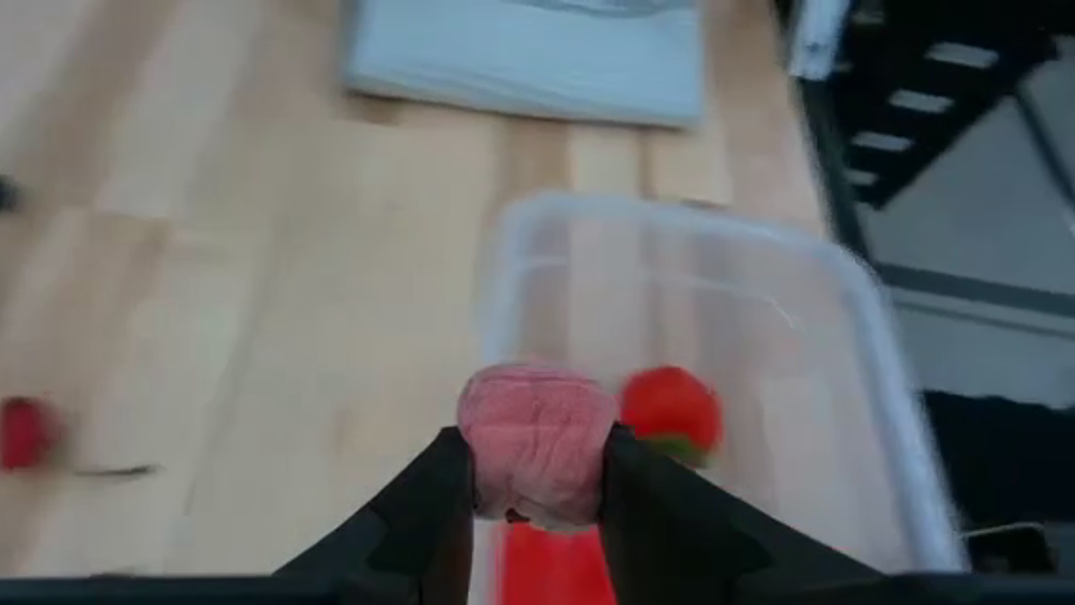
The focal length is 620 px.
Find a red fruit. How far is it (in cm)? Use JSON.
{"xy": [27, 429], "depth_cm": 20.1}
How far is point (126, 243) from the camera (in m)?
0.257
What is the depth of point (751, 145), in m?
0.338
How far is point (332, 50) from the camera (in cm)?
33.2
